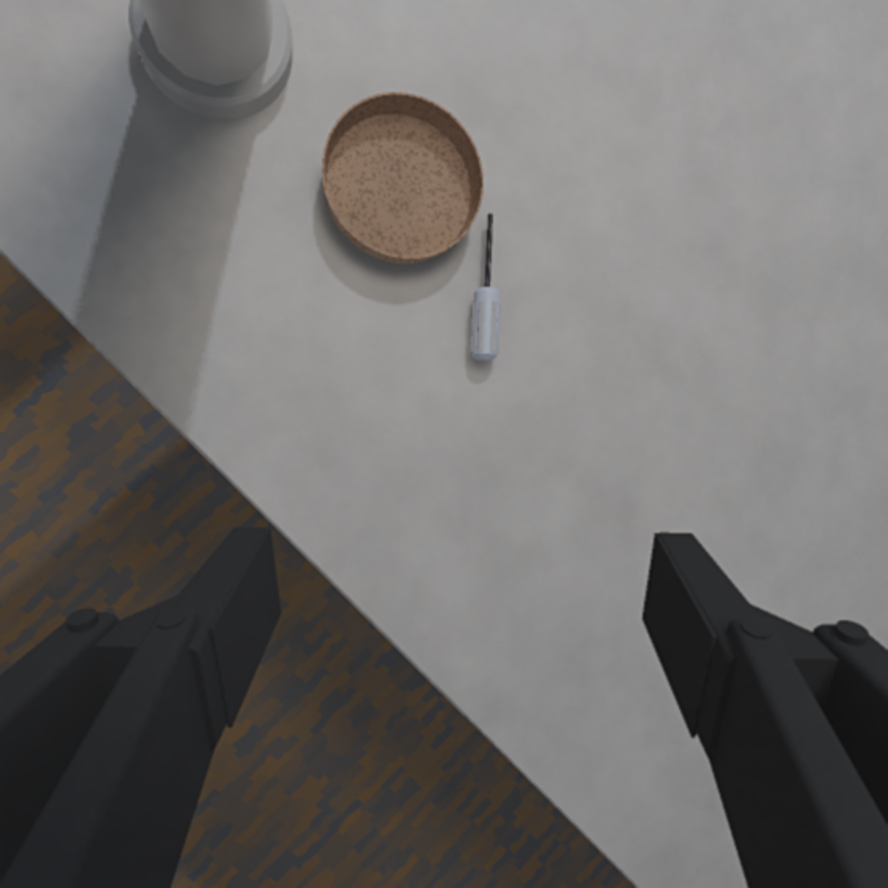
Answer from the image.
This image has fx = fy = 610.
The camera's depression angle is 77 degrees.
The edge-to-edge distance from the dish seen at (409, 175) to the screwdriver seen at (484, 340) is 1.0 cm.
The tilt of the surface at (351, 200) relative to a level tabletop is 0 degrees.
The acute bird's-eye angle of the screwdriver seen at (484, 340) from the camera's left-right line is 88 degrees.
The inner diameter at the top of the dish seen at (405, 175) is 9.8 cm.
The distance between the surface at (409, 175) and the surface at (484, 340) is 11.7 cm.
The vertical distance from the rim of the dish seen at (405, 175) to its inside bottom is 1.9 cm.
